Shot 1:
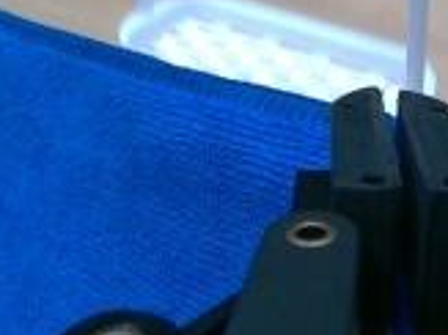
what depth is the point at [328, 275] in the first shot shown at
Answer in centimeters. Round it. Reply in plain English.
The distance from the camera to the point at [328, 275] in the first shot shown is 6 centimeters.
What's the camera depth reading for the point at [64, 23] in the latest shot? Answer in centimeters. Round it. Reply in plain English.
The point at [64, 23] in the latest shot sits 38 centimeters from the camera.
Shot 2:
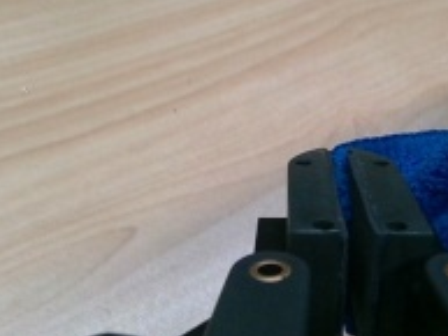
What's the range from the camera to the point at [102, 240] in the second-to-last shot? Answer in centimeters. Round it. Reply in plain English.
In camera coordinates, the point at [102, 240] in the second-to-last shot has a depth of 16 centimeters.
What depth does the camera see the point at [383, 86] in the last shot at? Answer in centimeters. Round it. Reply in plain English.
The distance between the camera and the point at [383, 86] in the last shot comes out to 23 centimeters.
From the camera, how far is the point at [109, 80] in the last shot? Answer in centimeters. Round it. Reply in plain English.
The point at [109, 80] in the last shot lies at roughly 23 centimeters from the camera.
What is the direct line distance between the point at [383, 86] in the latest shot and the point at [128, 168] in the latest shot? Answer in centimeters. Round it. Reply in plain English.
The distance separating the point at [383, 86] in the latest shot and the point at [128, 168] in the latest shot is roughly 12 centimeters.
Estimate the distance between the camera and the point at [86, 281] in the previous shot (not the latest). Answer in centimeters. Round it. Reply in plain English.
Measured from the camera, the point at [86, 281] in the previous shot (not the latest) is 16 centimeters away.
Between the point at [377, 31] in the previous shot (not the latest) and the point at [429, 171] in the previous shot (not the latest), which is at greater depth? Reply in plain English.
Comparing the point at [429, 171] in the previous shot (not the latest) and the point at [377, 31] in the previous shot (not the latest), the more distant object is the point at [377, 31] in the previous shot (not the latest).
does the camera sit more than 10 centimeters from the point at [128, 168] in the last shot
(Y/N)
Y
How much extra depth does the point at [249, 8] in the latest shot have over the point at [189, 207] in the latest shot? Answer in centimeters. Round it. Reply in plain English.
The additional distance from the camera to the point at [249, 8] in the latest shot, beyond the point at [189, 207] in the latest shot, is 7 centimeters.
